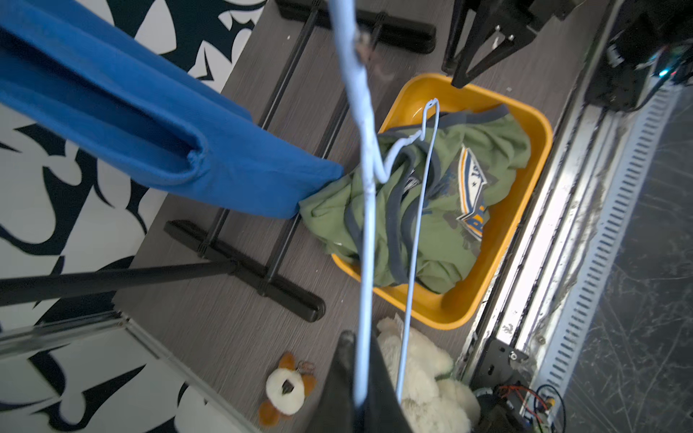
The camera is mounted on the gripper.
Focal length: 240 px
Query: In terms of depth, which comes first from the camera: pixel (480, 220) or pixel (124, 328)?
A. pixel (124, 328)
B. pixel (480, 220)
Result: B. pixel (480, 220)
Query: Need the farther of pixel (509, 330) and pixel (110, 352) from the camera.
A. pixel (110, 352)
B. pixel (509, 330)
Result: A. pixel (110, 352)
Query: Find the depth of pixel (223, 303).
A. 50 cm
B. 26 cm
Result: A. 50 cm
